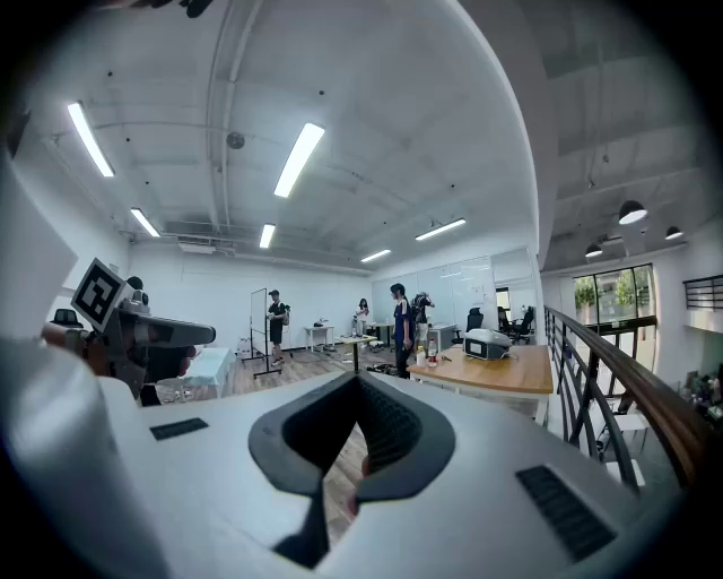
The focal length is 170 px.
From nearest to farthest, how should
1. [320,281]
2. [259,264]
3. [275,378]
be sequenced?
1. [275,378]
2. [259,264]
3. [320,281]

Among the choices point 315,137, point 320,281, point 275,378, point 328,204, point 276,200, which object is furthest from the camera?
point 320,281

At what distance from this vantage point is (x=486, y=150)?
2118 mm

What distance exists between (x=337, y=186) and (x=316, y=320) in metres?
4.17

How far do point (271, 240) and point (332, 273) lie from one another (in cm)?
245.6

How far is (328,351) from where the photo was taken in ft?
17.03

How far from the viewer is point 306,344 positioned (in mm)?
5346

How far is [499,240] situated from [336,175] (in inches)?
156.56

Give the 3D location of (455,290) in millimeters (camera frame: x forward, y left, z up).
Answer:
(4314, -2585, -75)

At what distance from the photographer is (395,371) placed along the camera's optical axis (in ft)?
9.80

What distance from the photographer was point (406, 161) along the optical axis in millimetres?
2669

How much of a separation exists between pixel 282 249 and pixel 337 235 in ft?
5.95

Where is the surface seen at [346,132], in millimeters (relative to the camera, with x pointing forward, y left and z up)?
(2076, 225, 2353)

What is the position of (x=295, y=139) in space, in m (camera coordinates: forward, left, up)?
(1.979, 0.975, 2.195)

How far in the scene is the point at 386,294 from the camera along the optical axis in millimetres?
6392

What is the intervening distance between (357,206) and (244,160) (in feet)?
8.79

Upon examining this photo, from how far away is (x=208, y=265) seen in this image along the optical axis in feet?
13.16

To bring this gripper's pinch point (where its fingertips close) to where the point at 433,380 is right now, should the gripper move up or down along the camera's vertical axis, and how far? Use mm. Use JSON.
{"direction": "down", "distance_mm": 632}

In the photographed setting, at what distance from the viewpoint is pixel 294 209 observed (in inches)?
153.20

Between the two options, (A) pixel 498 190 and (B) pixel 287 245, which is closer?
(A) pixel 498 190

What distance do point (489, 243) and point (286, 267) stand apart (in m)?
5.95

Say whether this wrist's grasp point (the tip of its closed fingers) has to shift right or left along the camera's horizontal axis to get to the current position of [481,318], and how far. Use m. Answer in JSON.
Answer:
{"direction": "right", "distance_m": 2.695}

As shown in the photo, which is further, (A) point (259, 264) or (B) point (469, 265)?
(A) point (259, 264)

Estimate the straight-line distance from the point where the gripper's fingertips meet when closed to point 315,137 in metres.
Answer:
1.95

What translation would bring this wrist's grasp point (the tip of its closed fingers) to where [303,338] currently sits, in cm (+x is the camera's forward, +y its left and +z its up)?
(520.8, 188.2, -163.0)

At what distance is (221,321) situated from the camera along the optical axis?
4026 millimetres
